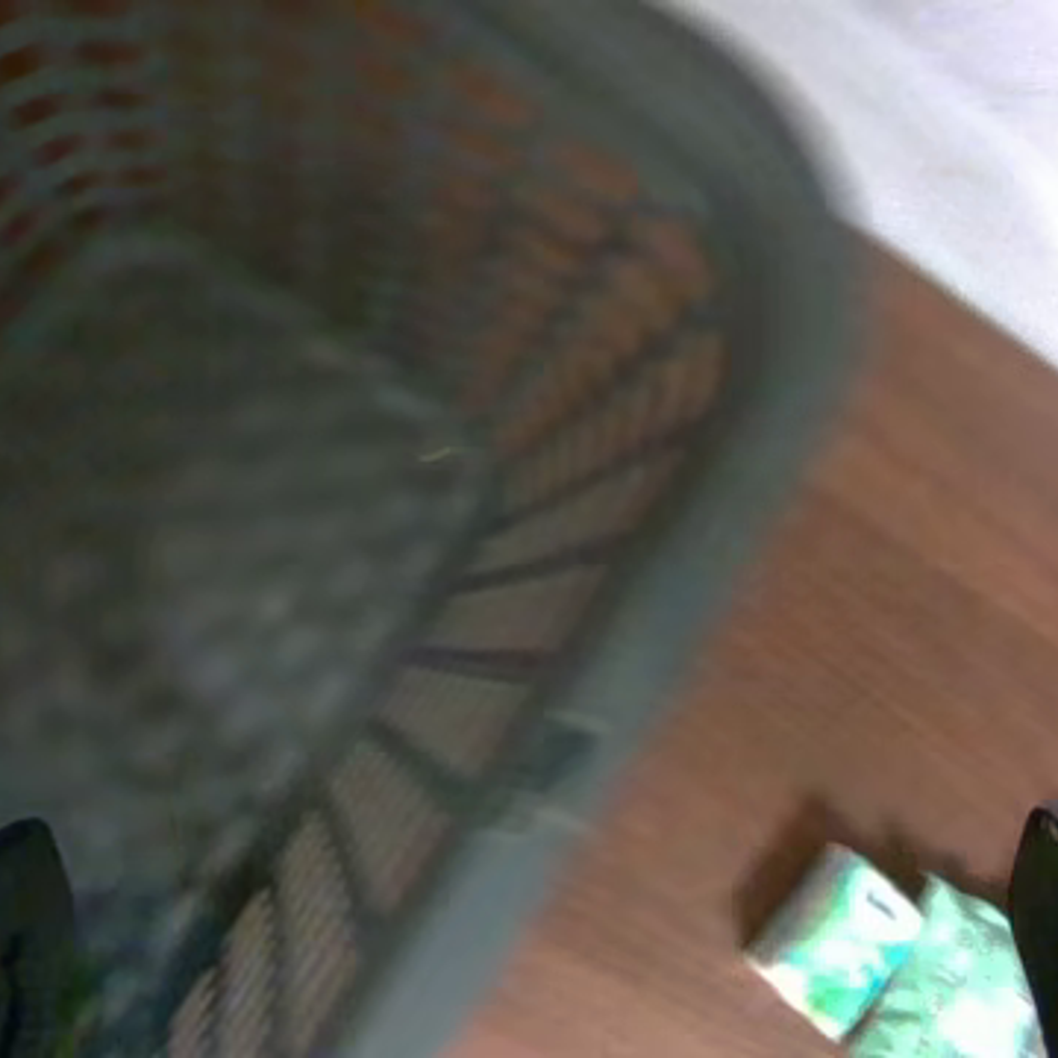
width across the small green packet near column 833, row 944: 0.058 m
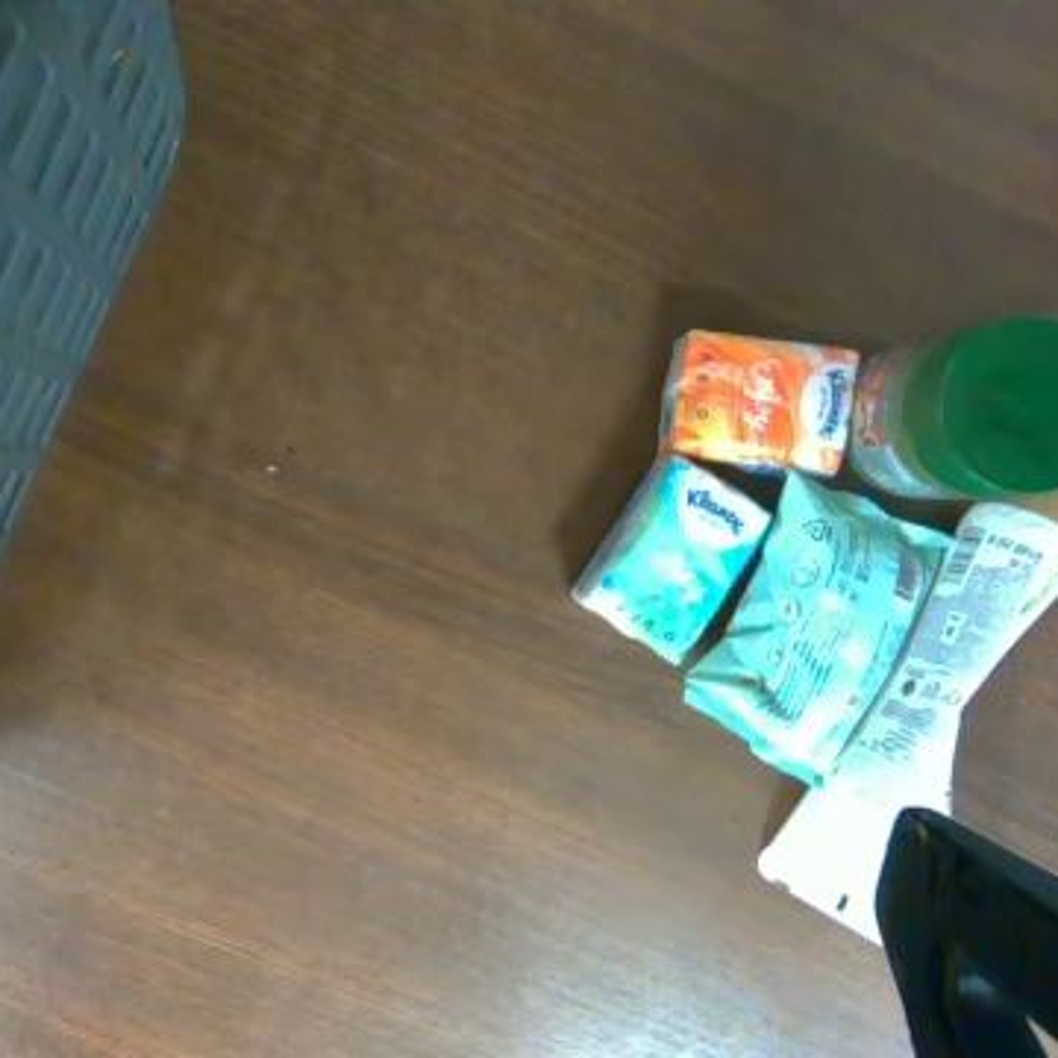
width across the crinkled packet near column 659, row 577: 0.052 m
